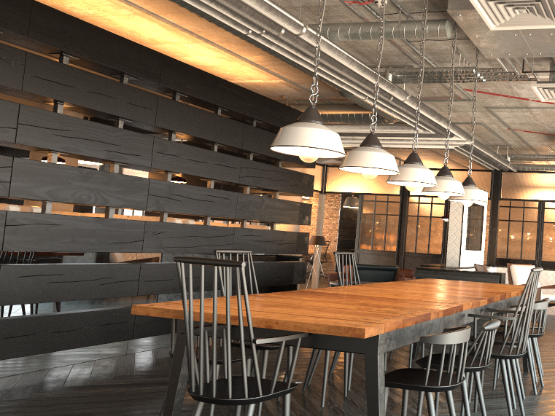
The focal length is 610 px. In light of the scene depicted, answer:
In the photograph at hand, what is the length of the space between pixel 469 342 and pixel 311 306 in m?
4.38

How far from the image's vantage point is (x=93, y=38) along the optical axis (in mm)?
5719

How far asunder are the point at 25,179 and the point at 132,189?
0.94 m

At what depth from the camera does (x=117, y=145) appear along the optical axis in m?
5.96

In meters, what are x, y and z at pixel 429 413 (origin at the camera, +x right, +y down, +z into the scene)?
(0.69, 0.98, 2.83)

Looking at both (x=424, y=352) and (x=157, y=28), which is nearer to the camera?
(x=424, y=352)

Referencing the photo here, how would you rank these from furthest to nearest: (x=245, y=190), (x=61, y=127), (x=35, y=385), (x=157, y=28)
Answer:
(x=245, y=190)
(x=157, y=28)
(x=61, y=127)
(x=35, y=385)

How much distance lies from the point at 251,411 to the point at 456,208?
22.3ft

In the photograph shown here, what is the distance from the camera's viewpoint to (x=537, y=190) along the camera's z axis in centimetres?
1106

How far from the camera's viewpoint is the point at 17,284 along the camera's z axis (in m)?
5.33

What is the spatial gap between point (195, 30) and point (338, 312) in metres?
4.41

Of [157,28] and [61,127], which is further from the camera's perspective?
[157,28]

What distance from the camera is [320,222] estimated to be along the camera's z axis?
13654mm

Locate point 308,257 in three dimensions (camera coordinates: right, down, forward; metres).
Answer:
(0.95, 1.51, 19.37)

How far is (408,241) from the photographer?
44.7ft

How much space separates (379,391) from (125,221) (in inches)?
151

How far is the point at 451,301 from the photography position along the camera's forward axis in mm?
3715

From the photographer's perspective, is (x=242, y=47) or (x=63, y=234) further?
(x=242, y=47)

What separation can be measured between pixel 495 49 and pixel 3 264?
4038 mm

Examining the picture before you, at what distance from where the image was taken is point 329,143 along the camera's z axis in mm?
2987

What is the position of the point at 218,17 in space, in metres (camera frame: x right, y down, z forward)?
(-0.41, -1.41, 4.93)

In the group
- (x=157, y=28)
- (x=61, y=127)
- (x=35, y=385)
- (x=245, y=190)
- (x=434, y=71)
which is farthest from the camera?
(x=245, y=190)

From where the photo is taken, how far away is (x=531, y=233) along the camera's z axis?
12.0 metres
